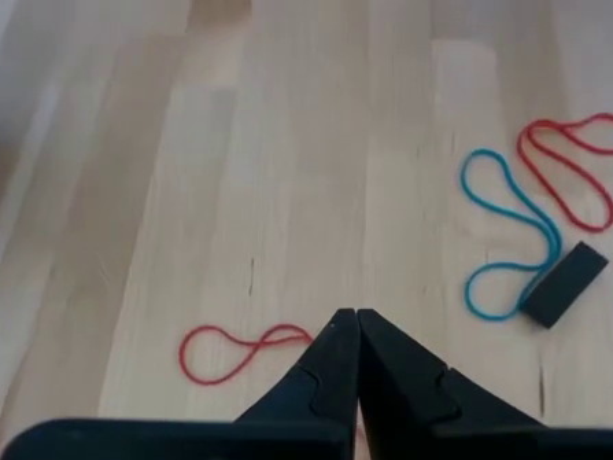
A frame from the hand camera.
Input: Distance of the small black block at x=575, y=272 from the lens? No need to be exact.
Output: Depth: 25 cm.
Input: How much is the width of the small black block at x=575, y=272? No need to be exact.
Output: About 2 cm across.
